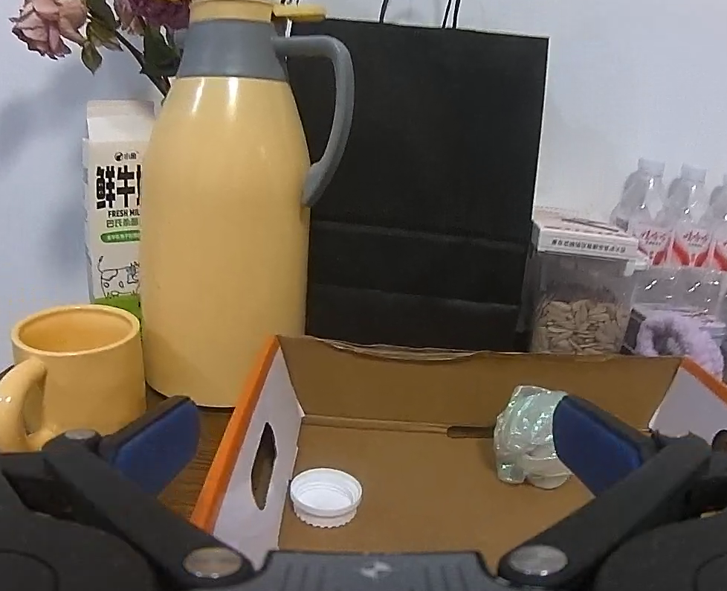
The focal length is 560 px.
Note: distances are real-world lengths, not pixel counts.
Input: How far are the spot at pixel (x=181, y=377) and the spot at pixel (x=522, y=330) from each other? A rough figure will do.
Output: ~348 mm.
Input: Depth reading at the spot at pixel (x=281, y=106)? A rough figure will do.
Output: ~393 mm.
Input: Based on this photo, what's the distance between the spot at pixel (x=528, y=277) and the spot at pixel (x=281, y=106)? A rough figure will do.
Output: ~310 mm.
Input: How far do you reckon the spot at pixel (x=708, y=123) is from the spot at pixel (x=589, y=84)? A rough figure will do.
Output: ~171 mm.
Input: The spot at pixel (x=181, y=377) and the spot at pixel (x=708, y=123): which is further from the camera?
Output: The spot at pixel (x=708, y=123).
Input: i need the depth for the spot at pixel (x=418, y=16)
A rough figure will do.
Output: ~570 mm.
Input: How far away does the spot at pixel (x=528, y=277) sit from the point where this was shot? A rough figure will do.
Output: ~559 mm.
